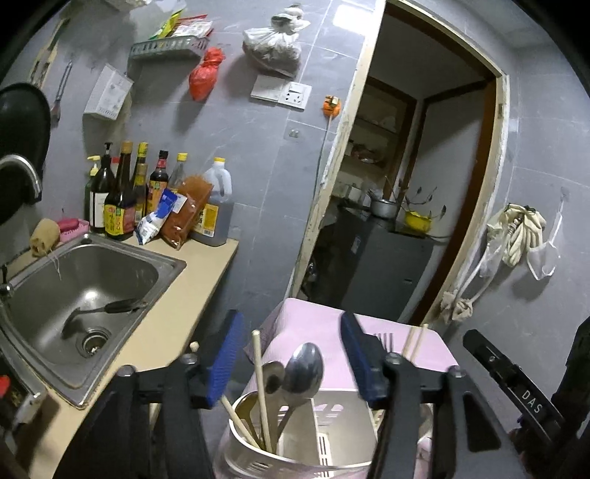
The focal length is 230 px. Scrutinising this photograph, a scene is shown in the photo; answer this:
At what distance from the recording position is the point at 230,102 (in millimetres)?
565

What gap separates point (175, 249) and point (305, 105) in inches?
22.30

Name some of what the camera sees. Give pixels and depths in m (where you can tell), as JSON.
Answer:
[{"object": "fork", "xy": [384, 341]}, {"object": "white utensil holder", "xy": [295, 442]}, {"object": "steel sink", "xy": [74, 295]}, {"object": "black-handled utensil", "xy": [107, 308], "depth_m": 0.318}, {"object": "open doorway", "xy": [398, 184], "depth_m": 1.821}]

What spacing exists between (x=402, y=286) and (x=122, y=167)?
58.13 inches

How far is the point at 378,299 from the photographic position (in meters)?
1.30

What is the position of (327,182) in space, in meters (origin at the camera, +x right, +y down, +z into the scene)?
(0.115, -0.235, 0.689)

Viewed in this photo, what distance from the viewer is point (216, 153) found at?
2.064 ft

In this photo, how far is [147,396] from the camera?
6.1cm

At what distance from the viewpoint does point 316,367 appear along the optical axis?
167 mm

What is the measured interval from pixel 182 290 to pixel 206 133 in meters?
0.49

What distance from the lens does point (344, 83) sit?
1.807 ft

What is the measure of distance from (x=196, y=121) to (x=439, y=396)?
79.7cm

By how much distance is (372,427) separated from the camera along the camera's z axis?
152 millimetres

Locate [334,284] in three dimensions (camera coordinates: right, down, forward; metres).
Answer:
(0.280, 0.178, 1.442)

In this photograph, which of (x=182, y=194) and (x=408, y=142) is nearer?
(x=182, y=194)

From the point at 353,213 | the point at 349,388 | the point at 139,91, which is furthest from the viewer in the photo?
the point at 353,213

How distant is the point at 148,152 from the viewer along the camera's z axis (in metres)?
0.60

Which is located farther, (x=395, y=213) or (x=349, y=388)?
(x=395, y=213)
